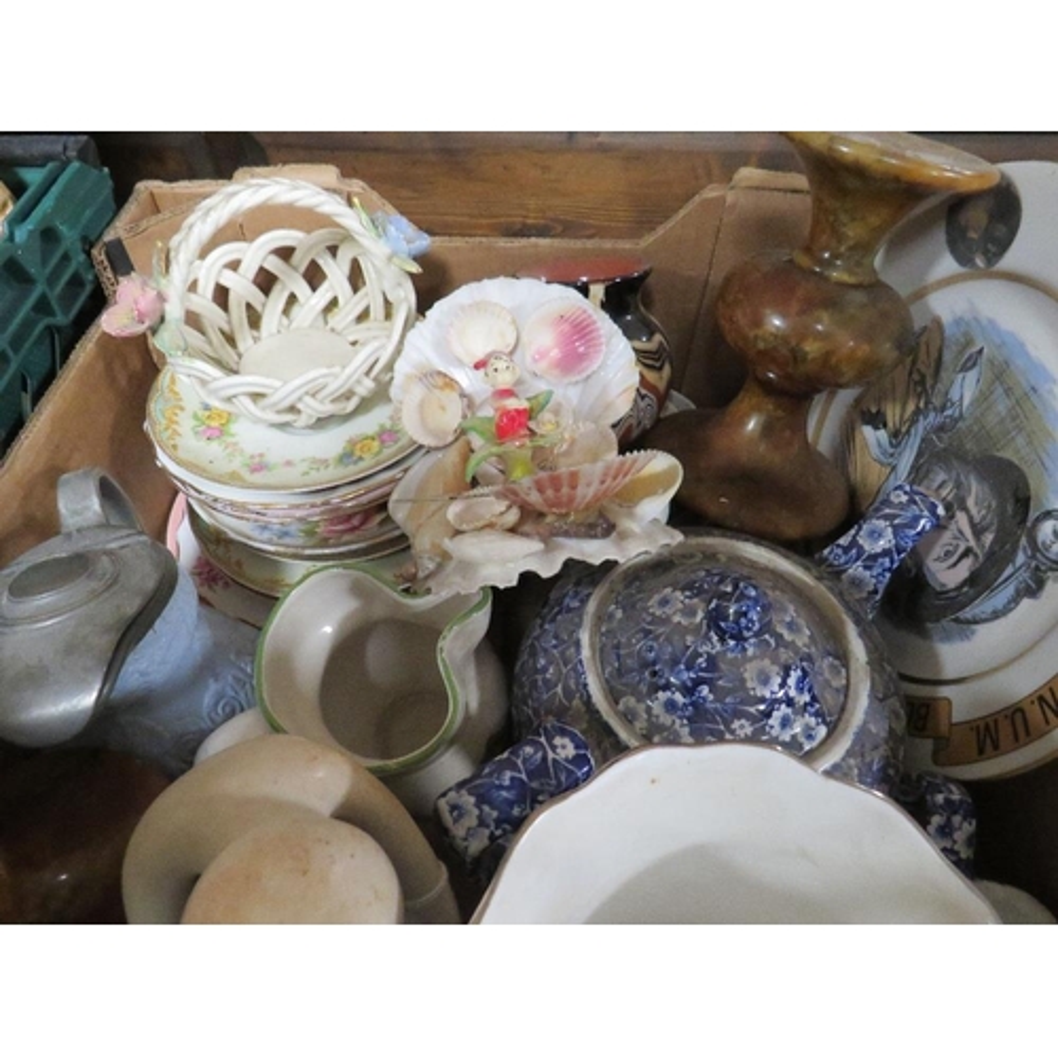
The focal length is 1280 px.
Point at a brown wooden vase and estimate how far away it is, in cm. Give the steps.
Pixel: (811, 335)
Edges: (722, 525), (900, 136)
Apparent span = sqrt((900 - 722)**2 + (525 - 136)**2) = 428 px
Real span ~ 19.5 cm
Distance from the camera = focal length * real span / apparent span = 1280 * 19.5 / 428 = 58.3 cm
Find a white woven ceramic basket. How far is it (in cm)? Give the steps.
Pixel: (282, 303)
Edges: (168, 286), (413, 320)
Apparent span = sqrt((413 - 168)**2 + (320 - 286)**2) = 247 px
Real span ~ 12.8 cm
Distance from the camera = focal length * real span / apparent span = 1280 * 12.8 / 247 = 66.3 cm
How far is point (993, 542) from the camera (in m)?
0.594
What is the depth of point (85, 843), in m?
0.555
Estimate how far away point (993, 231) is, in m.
0.587
